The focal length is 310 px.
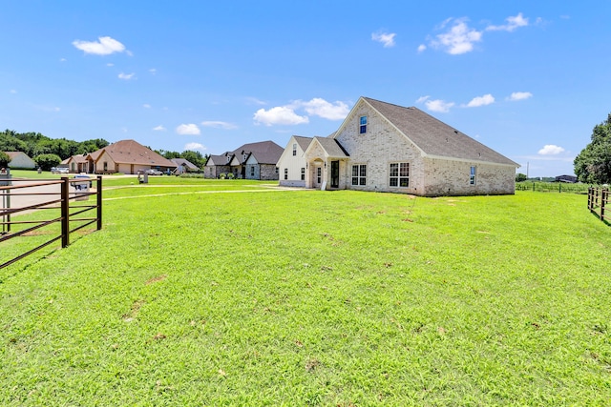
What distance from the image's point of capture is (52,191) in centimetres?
2344

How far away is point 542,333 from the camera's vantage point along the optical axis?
3.75 meters

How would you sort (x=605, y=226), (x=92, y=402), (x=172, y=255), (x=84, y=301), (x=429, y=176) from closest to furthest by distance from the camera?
(x=92, y=402) → (x=84, y=301) → (x=172, y=255) → (x=605, y=226) → (x=429, y=176)

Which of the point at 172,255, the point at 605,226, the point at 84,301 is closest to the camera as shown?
the point at 84,301

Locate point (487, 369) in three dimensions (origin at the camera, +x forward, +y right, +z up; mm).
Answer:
(3131, 1837, -1678)

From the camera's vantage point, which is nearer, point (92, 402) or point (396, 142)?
point (92, 402)

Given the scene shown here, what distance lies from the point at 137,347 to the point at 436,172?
70.5 ft

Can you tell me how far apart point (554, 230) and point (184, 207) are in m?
13.0

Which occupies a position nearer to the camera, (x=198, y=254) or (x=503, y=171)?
(x=198, y=254)

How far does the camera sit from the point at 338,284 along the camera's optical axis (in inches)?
195

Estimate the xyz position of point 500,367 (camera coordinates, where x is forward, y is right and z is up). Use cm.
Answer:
(316, 199, -167)

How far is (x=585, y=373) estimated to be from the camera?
3109 millimetres

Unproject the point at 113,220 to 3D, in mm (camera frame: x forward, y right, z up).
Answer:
(9906, -6148, -549)

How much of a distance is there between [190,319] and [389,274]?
3.26m

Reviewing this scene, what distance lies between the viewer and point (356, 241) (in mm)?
7289

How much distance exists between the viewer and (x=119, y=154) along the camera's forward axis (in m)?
62.5

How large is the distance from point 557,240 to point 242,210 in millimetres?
9788

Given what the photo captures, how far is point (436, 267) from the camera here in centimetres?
579

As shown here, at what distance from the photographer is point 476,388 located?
2.90 metres

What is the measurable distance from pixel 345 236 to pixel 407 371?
4.69 meters

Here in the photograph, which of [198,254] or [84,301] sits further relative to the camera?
[198,254]

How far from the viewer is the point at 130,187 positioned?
2589 cm

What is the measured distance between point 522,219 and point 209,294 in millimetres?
11393
